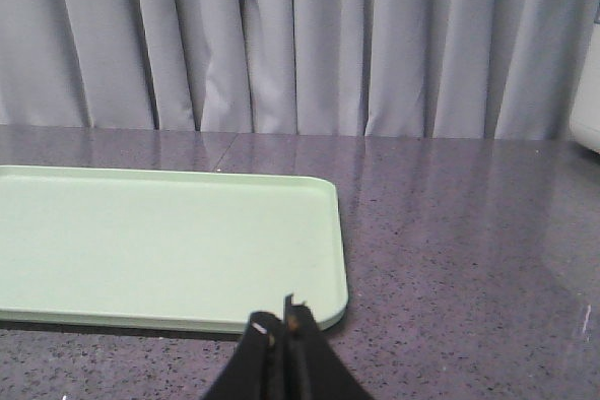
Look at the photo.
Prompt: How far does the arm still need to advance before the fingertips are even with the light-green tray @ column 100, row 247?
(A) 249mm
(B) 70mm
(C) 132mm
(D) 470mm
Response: (A)

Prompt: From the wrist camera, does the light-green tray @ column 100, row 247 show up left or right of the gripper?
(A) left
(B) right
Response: (A)

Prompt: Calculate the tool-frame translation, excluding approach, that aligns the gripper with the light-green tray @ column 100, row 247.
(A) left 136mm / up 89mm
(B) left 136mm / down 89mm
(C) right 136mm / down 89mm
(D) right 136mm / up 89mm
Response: (B)

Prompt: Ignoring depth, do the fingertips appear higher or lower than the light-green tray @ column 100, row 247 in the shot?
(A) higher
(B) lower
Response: (B)

